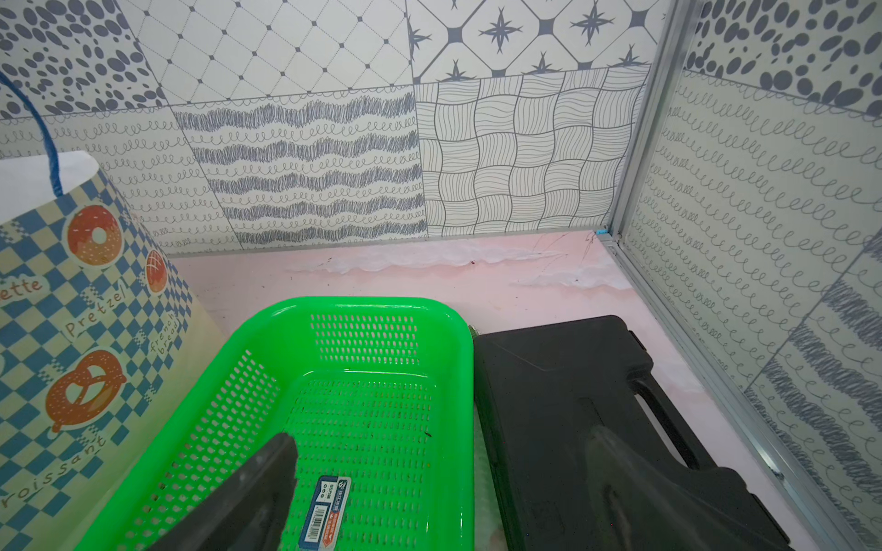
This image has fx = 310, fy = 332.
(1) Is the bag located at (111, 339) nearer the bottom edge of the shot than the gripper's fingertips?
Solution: No.
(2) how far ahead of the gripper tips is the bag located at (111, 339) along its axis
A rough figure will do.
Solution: 14 cm.
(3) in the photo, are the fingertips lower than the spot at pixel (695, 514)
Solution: No.
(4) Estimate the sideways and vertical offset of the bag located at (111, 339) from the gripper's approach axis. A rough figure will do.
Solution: 27 cm to the left, 7 cm down.
